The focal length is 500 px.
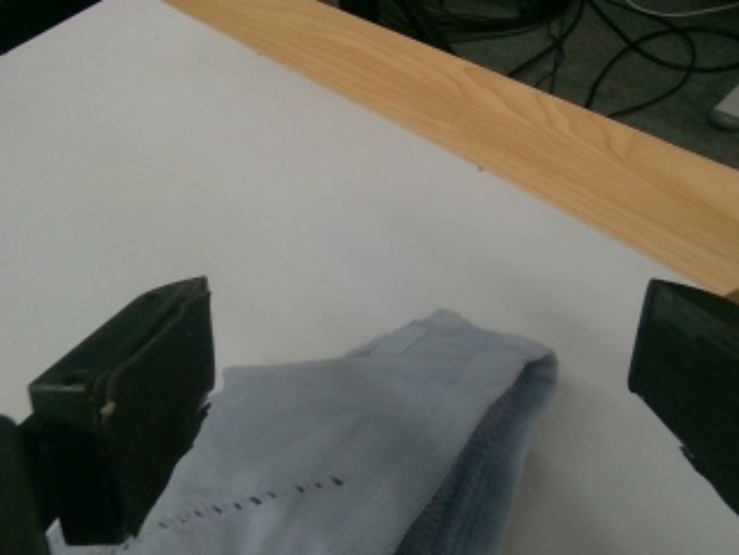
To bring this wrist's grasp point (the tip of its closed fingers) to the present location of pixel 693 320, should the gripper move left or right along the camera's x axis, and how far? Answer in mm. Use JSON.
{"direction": "right", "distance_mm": 42}

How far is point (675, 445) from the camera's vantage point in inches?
7.19

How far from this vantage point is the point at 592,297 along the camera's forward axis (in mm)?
221

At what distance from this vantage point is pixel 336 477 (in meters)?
0.139

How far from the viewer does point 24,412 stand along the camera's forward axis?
0.739ft

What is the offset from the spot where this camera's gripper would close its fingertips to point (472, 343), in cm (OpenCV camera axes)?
(2.3, 1.4, 4.5)

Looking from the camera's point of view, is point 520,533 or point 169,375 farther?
point 520,533

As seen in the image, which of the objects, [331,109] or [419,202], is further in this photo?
[331,109]

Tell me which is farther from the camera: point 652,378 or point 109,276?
point 109,276

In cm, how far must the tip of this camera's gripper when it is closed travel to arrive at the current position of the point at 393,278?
12.7

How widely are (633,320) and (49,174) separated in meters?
0.347

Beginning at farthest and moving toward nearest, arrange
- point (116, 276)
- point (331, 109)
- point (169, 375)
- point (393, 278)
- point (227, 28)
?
point (227, 28), point (331, 109), point (116, 276), point (393, 278), point (169, 375)

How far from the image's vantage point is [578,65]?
4.303 feet

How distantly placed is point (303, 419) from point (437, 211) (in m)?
0.146

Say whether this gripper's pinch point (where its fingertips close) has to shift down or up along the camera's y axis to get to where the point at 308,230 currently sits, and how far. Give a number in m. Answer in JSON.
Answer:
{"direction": "up", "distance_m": 0.031}

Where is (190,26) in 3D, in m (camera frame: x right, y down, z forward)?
(-0.145, -0.204, 0.406)

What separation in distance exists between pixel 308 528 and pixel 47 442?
3.52 inches

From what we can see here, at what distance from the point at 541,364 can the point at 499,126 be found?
20.3 cm

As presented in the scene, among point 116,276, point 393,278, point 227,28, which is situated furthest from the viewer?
point 227,28

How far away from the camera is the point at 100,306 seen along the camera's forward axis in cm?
25.4

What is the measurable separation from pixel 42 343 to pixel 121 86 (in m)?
0.213

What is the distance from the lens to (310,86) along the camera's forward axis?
0.338 m

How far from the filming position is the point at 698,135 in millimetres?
1122

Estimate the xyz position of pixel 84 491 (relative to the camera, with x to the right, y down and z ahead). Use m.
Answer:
(-0.036, 0.027, 0.063)

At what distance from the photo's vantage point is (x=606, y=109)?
1205 mm

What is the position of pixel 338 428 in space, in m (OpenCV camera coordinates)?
(-0.009, 0.044, 0.146)

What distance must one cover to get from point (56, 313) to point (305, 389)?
6.85 inches
